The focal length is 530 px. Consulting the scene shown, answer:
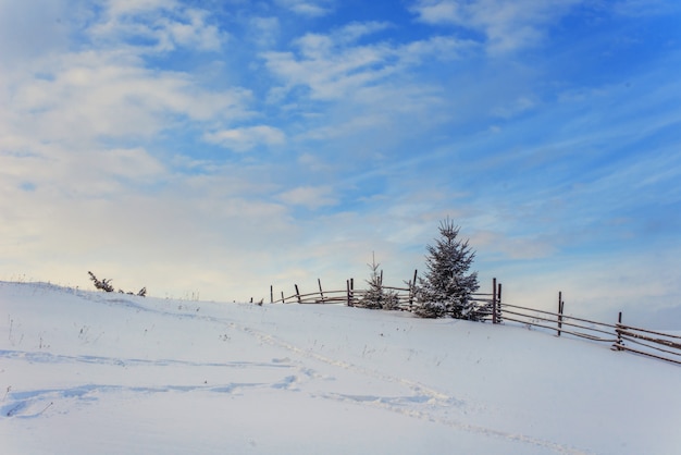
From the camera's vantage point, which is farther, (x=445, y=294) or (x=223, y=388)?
(x=445, y=294)

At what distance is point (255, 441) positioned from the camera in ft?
21.6

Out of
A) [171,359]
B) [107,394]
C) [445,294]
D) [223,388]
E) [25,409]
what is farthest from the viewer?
[445,294]

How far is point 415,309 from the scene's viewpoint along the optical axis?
24.9m

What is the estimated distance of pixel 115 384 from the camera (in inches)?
333

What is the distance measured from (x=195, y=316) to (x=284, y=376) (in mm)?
8755

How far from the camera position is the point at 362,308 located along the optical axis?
28062mm

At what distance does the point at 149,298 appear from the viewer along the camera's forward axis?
22.8m

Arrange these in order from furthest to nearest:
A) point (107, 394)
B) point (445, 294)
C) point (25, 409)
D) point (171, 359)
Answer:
point (445, 294)
point (171, 359)
point (107, 394)
point (25, 409)

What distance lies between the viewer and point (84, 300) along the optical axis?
1864 centimetres

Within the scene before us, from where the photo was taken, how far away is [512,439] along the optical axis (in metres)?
9.36

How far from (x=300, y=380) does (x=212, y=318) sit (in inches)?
342

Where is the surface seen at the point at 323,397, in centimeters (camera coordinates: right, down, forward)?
(-31, 316, 986)

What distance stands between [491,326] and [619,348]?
5018mm

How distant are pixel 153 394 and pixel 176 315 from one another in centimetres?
1084

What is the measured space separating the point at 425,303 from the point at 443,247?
8.70 feet

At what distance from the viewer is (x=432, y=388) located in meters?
12.2

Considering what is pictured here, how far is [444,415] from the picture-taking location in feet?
32.9

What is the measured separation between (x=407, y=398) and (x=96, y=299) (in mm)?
13830

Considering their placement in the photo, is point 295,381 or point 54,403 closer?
point 54,403

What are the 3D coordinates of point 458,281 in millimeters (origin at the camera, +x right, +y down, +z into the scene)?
(5243, 2392, 23609)

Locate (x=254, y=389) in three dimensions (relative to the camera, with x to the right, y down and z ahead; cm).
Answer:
(-158, 295, 972)
